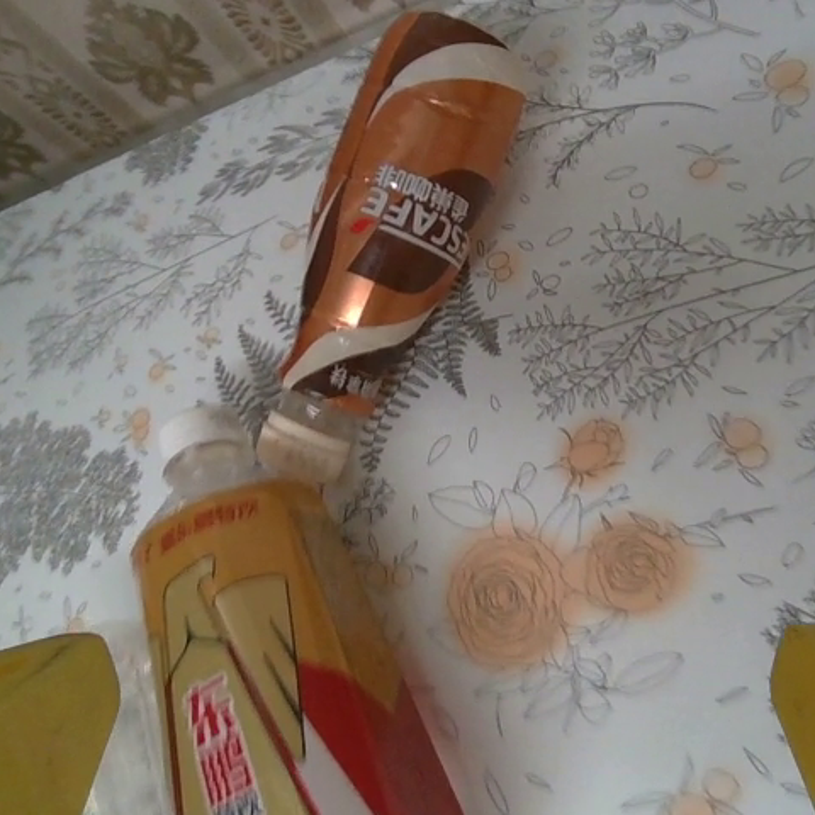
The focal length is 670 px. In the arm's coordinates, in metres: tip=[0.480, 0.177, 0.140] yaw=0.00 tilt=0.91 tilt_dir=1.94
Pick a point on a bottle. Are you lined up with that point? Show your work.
Bottle: at (406, 191)
Going straight down, the gripper lands at: (614, 665)
Error right in the image ≈ -0.038 m
Error up in the image ≈ 0.145 m
Image right, in the arm's axes = (cos(yaw), sin(yaw)) = (cos(0.00), sin(0.00)) = (1.000, 0.000)
Image up, in the arm's axes = (-sin(yaw), cos(yaw)) = (0.000, 1.000)
Move = error right · image right + error up · image up = -0.038 · (1.000, 0.000) + 0.145 · (0.000, 1.000) = (-0.038, 0.145) m
New position = tip + move = (0.480, 0.177) + (-0.038, 0.145) = (0.442, 0.322) m
Distance to move = √((-0.038)² + 0.145²) = 0.150 m
Lined up (within 0.02 m)? 0.150 ≥ 0.02, so no
